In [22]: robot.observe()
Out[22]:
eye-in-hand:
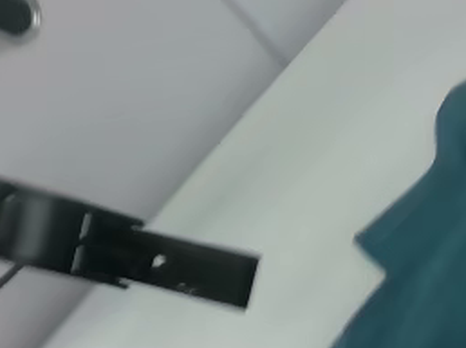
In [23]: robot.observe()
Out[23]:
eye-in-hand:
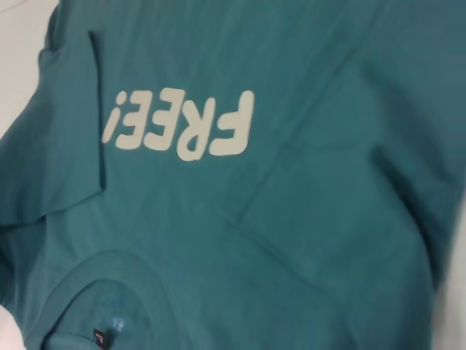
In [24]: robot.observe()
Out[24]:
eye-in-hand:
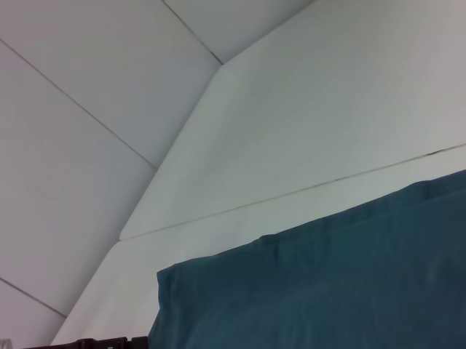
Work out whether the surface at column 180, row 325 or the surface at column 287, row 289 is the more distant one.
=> surface at column 180, row 325
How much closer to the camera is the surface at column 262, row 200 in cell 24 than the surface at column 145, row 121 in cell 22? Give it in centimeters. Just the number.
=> 27.1
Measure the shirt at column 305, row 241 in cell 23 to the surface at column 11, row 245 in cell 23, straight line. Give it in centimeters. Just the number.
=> 34.5
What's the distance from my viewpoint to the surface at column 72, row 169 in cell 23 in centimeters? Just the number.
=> 43.4
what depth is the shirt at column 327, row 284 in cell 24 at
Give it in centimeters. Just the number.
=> 41.0
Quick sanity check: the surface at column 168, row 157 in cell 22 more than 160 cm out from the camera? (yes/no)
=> no
